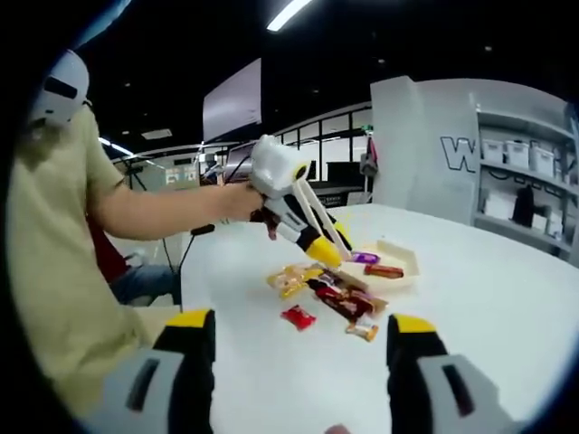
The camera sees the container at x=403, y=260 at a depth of 401 mm.
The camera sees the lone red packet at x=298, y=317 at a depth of 247 mm.
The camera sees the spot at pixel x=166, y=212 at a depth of 262 mm.
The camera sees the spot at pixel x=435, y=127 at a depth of 1791 mm.
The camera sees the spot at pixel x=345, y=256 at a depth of 283 mm.
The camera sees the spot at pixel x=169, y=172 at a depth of 4081 mm.
